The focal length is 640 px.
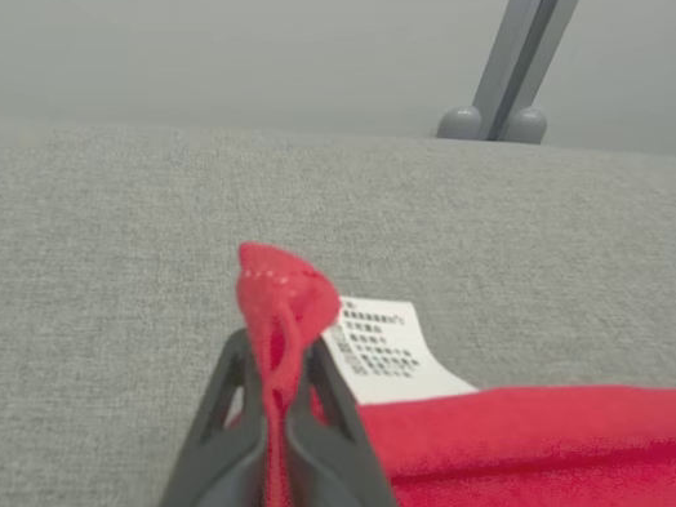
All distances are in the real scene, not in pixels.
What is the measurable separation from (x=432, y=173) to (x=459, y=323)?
108mm

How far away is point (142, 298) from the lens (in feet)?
0.67

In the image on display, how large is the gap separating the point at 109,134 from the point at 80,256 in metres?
0.10

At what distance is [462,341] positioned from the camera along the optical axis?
0.21 metres

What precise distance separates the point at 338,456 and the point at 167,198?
0.20 metres

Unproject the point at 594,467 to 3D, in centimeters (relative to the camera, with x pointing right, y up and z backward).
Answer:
(6.5, -5.4, -16.1)

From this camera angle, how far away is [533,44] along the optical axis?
61.2 centimetres

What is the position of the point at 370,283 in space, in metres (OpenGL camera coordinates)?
(0.012, -0.010, -0.225)

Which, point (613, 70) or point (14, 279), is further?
point (613, 70)

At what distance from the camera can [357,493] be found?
0.232 ft

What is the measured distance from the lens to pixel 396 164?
1.009 feet

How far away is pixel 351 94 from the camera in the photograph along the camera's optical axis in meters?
0.61

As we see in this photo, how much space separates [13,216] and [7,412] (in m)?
0.09

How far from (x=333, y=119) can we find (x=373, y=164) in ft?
1.09

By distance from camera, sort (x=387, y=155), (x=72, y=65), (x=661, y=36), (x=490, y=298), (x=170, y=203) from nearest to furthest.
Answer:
(x=490, y=298)
(x=170, y=203)
(x=387, y=155)
(x=72, y=65)
(x=661, y=36)

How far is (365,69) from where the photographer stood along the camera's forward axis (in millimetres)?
597

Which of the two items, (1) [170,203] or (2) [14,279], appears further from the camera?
(1) [170,203]

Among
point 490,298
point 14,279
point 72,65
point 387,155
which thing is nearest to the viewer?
point 14,279

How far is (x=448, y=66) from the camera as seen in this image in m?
0.61

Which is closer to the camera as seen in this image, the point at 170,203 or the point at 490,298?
the point at 490,298

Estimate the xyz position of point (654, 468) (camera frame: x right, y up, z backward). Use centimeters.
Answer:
(8.3, -5.6, -16.6)

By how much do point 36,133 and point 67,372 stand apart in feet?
0.52

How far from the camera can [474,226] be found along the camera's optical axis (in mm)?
266
